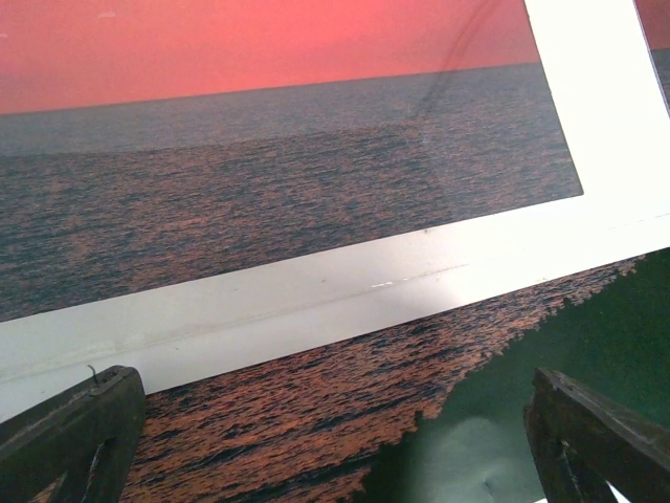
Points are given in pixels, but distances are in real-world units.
Could you work out the distance between the point at (584, 396) and the point at (66, 436)? Use a full sentence.

The estimated distance from the point at (66, 436) to the point at (584, 396) is 9.4 cm.

If you measured from the camera, how much farther would the point at (31, 233) be than the point at (584, 396)? Use a full sentence.

The front-to-back separation from the point at (584, 396) back to the point at (31, 233) is 2.6 cm.

Tell me the distance from the viewpoint to the point at (572, 218). Use a full sentence.

From the viewpoint of this photo, the point at (572, 218) is 14.2 cm away.

